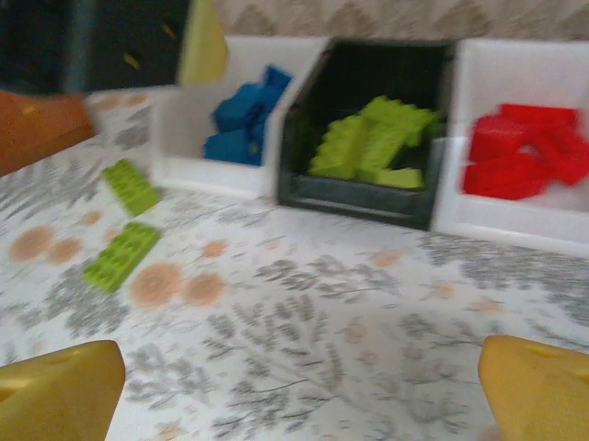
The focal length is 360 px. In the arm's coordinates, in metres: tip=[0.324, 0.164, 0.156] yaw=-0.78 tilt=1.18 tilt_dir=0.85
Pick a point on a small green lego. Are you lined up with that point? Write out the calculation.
Small green lego: pixel (117, 261)
Where the gripper would land if lowered straight down: below the picture
Offset right in the picture ≈ -0.166 m
Offset up in the picture ≈ 0.137 m
Picture right, in the arm's axes = (cos(yaw), sin(yaw)) = (cos(-0.78), sin(-0.78)) = (0.711, -0.703)
Picture up, in the arm's axes = (-sin(yaw), cos(yaw)) = (0.703, 0.711)
Move = offset right × picture right + offset up × picture up = -0.166 × (0.711, -0.703) + 0.137 × (0.703, 0.711) = (-0.022, 0.214) m
New position = tip + move = (0.324, 0.164) + (-0.022, 0.214) = (0.302, 0.378) m
Length of the move = √((-0.022)² + 0.214²) = 0.215 m
Lined up (within 0.02 m)? 0.215 ≥ 0.02, so no
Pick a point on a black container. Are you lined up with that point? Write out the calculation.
Black container: pixel (356, 71)
Where the gripper would land if lowered straight down: below the picture
Offset right in the picture ≈ 0.051 m
Offset up in the picture ≈ 0.317 m
Picture right, in the arm's axes = (cos(yaw), sin(yaw)) = (cos(-0.78), sin(-0.78)) = (0.711, -0.703)
Picture up, in the arm's axes = (-sin(yaw), cos(yaw)) = (0.703, 0.711)
Move = offset right × picture right + offset up × picture up = 0.051 × (0.711, -0.703) + 0.317 × (0.703, 0.711) = (0.259, 0.190) m
New position = tip + move = (0.324, 0.164) + (0.259, 0.190) = (0.583, 0.354) m
Length of the move = √(0.259² + 0.190²) = 0.321 m
Lined up (within 0.02 m)? 0.321 ≥ 0.02, so no
